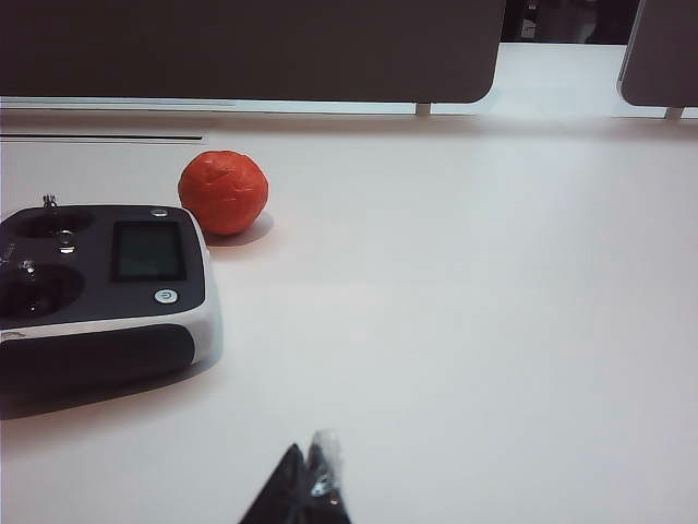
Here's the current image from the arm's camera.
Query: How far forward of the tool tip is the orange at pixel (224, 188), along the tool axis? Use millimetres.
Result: The orange at pixel (224, 188) is 321 millimetres ahead.
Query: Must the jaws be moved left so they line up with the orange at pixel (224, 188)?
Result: Yep
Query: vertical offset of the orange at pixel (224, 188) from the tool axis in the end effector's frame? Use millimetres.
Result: Move the gripper 84 millimetres down.
